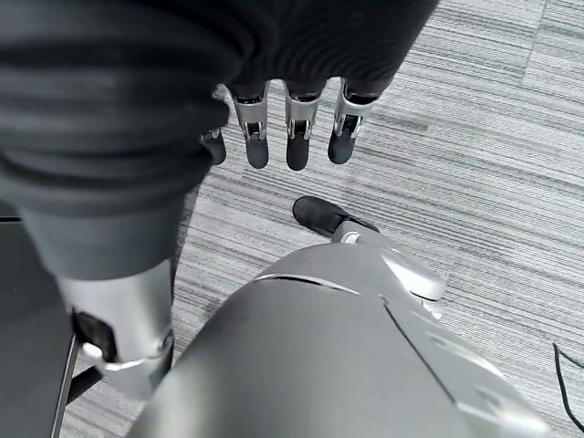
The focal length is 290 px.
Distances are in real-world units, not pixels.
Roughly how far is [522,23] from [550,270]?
0.43 metres

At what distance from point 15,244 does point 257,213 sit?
37.8cm

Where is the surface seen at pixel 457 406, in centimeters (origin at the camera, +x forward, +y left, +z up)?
(7.9, -5.0, -4.8)

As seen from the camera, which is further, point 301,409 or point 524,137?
point 524,137

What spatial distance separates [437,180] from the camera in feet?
1.70

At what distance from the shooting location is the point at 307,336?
3.56 inches

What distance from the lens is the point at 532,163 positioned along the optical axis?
0.49m

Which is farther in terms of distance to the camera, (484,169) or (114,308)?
(484,169)

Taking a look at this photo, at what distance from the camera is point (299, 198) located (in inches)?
22.25

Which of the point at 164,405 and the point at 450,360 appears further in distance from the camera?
the point at 450,360

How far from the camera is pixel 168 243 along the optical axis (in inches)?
2.66

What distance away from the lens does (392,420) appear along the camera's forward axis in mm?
70

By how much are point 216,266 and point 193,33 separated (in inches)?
23.10

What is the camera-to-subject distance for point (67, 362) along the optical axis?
1.378 feet

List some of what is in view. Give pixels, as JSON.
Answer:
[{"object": "grey striped floor", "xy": [474, 164]}]

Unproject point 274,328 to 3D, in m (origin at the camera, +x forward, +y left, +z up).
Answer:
(0.094, 0.001, -0.031)

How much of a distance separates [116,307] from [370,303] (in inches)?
3.55

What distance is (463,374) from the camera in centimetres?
9.4
